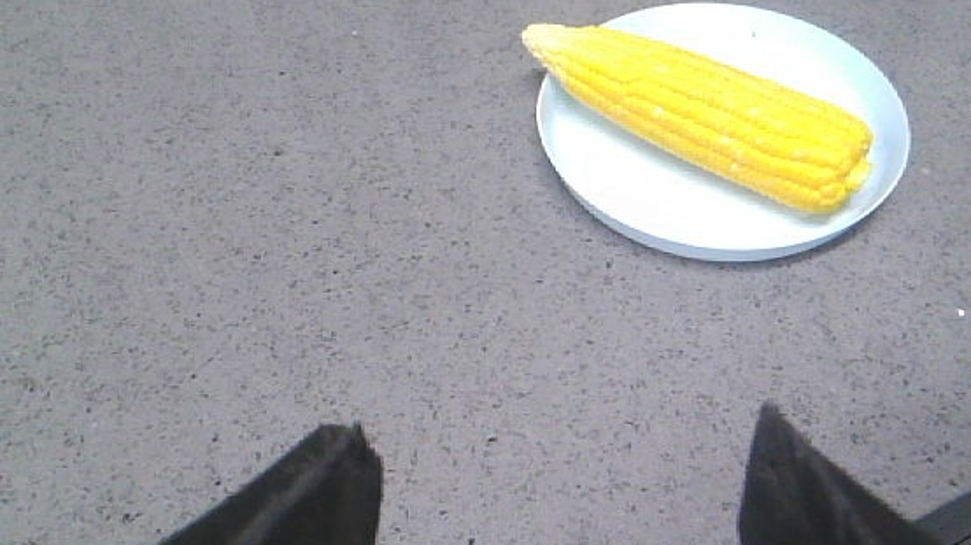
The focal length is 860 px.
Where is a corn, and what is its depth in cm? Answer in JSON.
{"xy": [789, 146], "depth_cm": 38.0}
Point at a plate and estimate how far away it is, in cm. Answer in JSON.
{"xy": [659, 200], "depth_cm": 41.3}
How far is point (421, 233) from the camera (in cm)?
40.5
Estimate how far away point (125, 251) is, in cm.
39.7
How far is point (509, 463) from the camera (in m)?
0.33
